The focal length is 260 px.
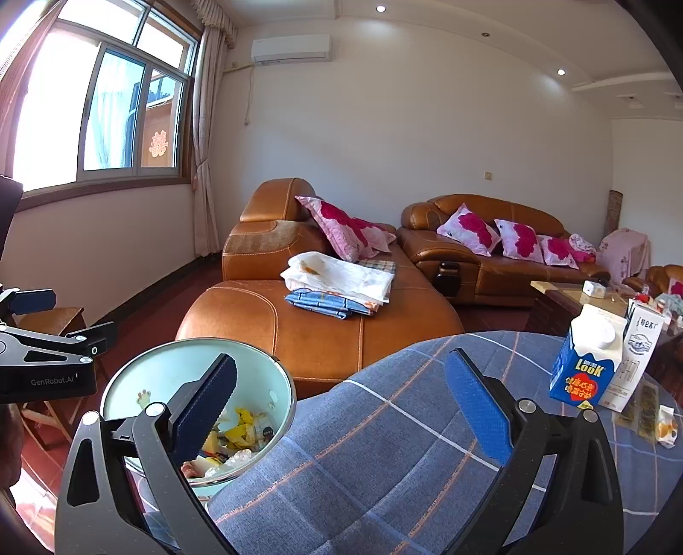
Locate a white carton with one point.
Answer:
[640,354]

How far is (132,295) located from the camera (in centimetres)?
146.3

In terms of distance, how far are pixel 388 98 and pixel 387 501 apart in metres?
2.857

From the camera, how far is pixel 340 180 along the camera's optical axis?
243.5 centimetres

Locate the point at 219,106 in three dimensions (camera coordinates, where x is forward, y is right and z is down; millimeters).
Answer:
(2141, -1251, -1840)

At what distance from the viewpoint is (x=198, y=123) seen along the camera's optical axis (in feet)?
6.120

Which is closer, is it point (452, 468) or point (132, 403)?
point (452, 468)

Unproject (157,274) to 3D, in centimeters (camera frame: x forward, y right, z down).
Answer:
(175.6, -144.5, -4.5)

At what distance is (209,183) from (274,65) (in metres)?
1.447

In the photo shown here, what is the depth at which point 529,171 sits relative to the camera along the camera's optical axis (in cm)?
228.0

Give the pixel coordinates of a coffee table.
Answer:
[576, 295]

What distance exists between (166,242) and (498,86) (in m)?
3.791

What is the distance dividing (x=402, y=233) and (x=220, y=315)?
1.809 meters

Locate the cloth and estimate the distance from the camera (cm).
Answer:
[384, 427], 19.3 cm

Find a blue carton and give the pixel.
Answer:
[585, 363]

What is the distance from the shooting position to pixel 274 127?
2.256 m

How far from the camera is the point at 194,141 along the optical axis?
6.282 feet

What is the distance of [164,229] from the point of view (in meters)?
1.809

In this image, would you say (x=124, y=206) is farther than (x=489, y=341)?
Yes

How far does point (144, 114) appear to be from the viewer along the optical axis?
1.249 meters

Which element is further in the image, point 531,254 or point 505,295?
point 531,254

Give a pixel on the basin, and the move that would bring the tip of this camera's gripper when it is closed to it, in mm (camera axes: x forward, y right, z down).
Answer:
[179, 363], offset (172, -217, 77)
